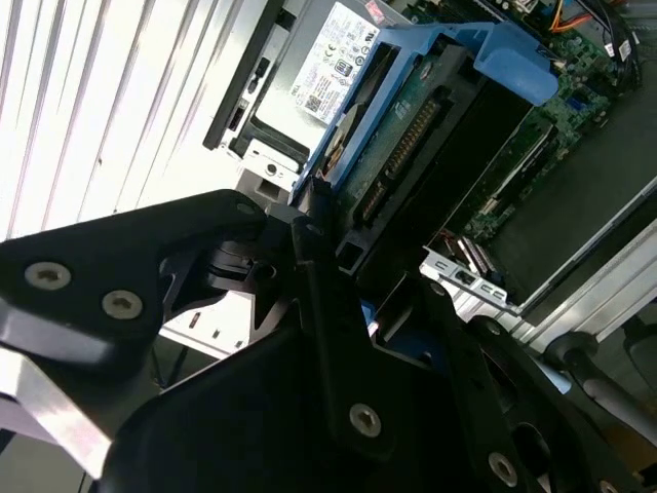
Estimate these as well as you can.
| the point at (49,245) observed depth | 72 millimeters. |
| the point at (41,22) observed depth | 432 millimeters. |
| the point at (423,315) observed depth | 112 millimeters. |
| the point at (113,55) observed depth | 448 millimeters. |
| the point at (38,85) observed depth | 464 millimeters. |
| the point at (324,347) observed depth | 74 millimeters. |
